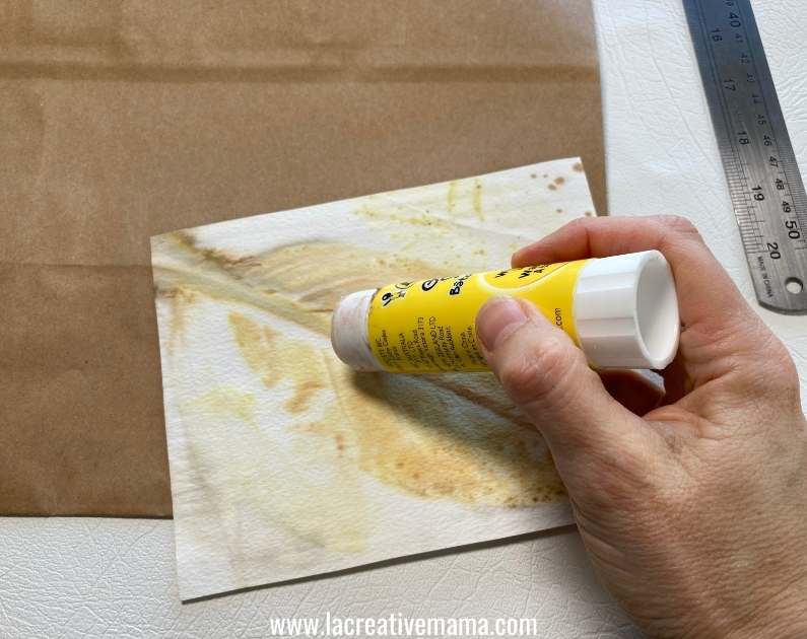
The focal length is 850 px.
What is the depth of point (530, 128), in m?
0.404
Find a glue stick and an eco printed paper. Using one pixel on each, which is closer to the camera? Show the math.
Glue stick: pixel (559, 290), depth ~ 26.8 cm
Eco printed paper: pixel (329, 420), depth ~ 35.0 cm
Comparison: 26.8 < 35.0
Closer to the camera: glue stick
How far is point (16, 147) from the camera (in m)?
0.398
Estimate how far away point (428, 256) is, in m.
0.375
